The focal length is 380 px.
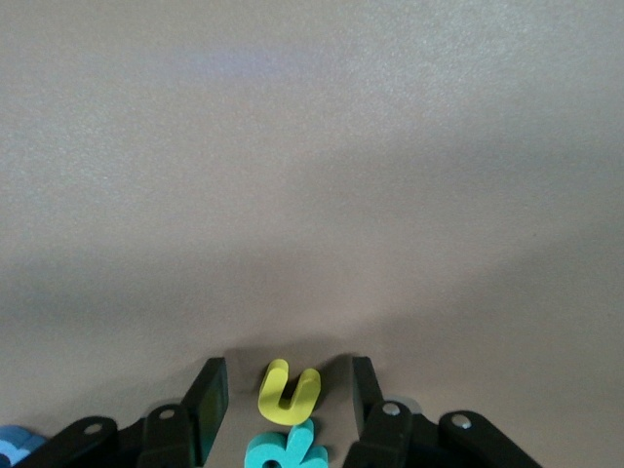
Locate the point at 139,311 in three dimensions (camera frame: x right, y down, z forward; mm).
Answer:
(-73, 32, 156)

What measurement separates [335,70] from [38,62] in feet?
0.36

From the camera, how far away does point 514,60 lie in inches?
5.72

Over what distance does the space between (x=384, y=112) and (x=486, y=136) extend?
42 millimetres

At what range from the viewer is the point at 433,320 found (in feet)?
0.53

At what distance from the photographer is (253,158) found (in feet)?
0.48

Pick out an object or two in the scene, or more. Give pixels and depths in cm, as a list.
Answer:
- teal letter (285, 452): 16.1 cm

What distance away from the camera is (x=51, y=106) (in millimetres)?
141

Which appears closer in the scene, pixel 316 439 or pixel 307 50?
pixel 307 50

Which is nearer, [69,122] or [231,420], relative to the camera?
[69,122]

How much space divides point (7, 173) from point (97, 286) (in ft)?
0.18

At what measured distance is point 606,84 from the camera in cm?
14.8

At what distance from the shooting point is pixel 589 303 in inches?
6.46

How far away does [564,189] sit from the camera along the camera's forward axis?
0.508 feet

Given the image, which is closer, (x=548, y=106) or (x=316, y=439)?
(x=548, y=106)

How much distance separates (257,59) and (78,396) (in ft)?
0.52

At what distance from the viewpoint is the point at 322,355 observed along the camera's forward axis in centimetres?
16.3

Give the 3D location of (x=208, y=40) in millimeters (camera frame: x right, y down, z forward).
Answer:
(-40, -73, 140)
